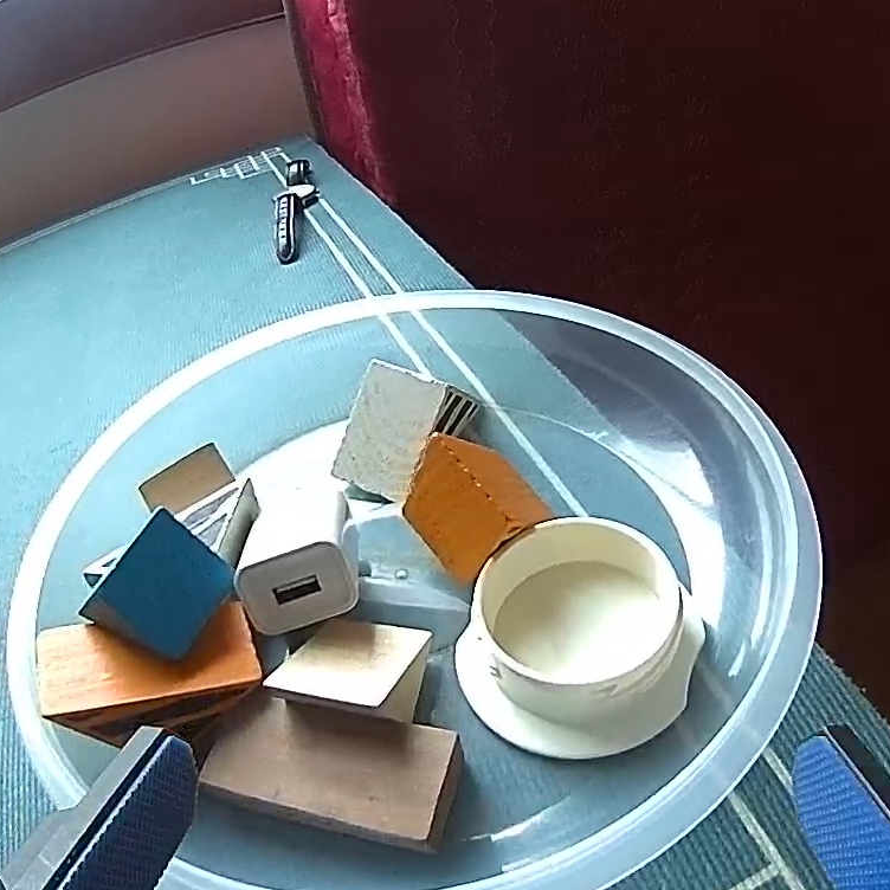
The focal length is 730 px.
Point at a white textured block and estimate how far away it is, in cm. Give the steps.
Position in the image: (389, 426)
Opposite edges: (382, 500), (426, 378)
Apparent size = √((426 − 382)² + (500 − 378)²) = 130 px
Physical size ≈ 4.2 cm
Distance from the camera = focal length × physical size / apparent size = 730 × 4.2 / 130 = 23.6 cm
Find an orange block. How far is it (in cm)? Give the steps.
Position in the image: (472, 503)
Opposite edges: (423, 450), (503, 546)
Apparent size = √((503 − 423)² + (546 − 450)²) = 125 px
Physical size ≈ 3.2 cm
Distance from the camera = focal length × physical size / apparent size = 730 × 3.2 / 125 = 18.7 cm
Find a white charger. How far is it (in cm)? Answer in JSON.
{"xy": [294, 574], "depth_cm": 17.6}
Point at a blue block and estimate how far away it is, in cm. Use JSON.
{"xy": [165, 580], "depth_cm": 16.7}
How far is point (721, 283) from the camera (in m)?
0.622
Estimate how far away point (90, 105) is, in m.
0.525
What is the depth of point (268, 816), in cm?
16.3
